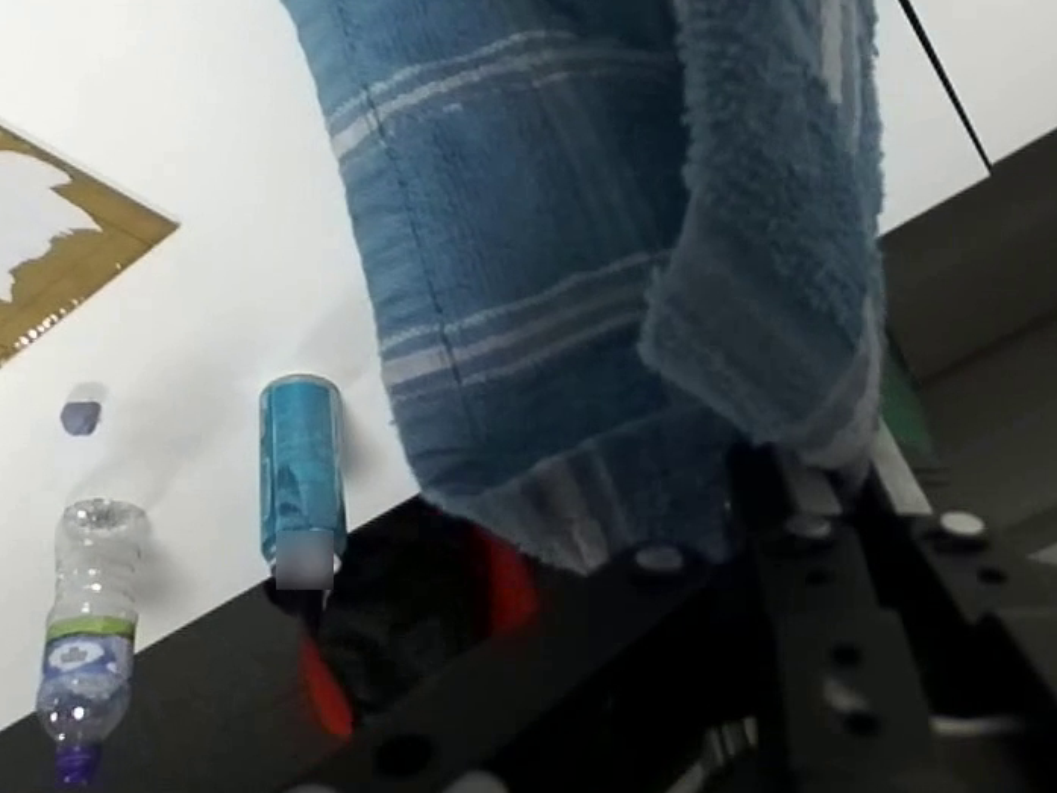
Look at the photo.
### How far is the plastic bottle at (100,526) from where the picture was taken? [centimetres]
About 96.9 centimetres.

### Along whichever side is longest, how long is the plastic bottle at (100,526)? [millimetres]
Roughly 249 millimetres.

